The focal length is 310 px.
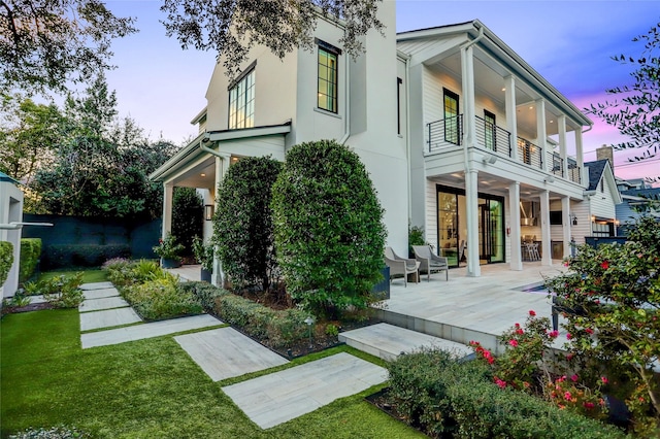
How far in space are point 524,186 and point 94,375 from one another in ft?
43.3

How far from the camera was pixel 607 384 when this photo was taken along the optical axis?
2.36 metres

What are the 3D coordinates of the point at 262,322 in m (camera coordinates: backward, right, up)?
(-4.33, -0.94, -1.43)

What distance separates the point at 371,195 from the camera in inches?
191

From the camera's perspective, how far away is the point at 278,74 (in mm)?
7988

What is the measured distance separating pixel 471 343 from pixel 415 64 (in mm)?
9864

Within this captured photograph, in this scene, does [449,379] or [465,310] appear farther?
[465,310]

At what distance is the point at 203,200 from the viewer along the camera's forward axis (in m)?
14.0

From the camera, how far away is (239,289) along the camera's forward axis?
6.29 m

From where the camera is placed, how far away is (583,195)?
49.8 feet

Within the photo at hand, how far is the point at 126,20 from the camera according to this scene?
209 inches

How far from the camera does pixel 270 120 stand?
826 cm

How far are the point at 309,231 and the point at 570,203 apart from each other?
673 inches

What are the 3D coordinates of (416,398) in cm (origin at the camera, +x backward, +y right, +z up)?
(-240, 67, -139)

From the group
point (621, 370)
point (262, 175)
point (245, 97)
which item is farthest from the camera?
point (245, 97)

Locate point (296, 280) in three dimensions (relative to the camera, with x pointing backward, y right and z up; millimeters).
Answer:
(-4512, -488, -894)

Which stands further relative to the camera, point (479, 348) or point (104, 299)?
point (104, 299)

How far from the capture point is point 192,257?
13.2m

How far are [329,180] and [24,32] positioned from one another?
5358 mm

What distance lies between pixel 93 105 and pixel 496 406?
1865 cm

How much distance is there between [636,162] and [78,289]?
33.4 ft

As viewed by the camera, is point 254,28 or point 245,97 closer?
point 254,28

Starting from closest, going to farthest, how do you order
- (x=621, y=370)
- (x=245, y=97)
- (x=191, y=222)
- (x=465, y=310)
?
(x=621, y=370), (x=465, y=310), (x=245, y=97), (x=191, y=222)
